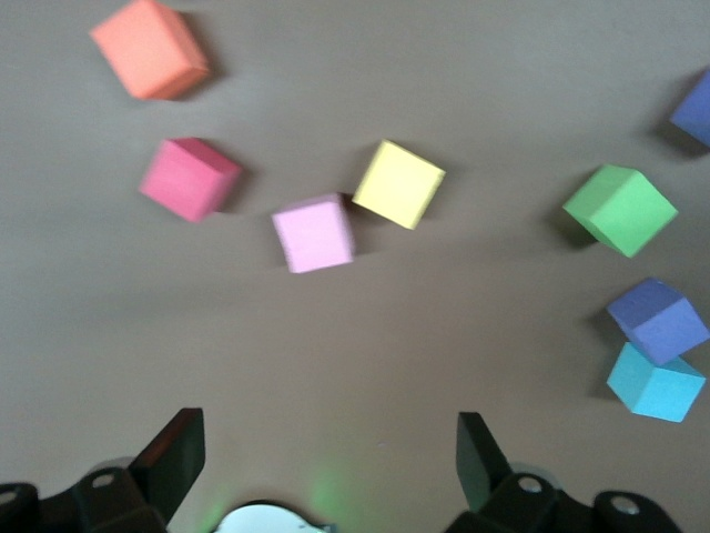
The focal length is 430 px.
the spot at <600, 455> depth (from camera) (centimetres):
57.7
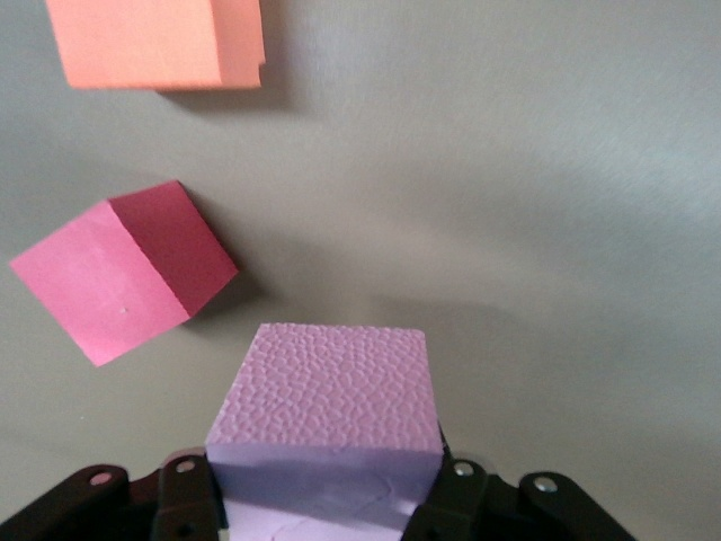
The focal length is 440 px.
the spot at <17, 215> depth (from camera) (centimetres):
24.5
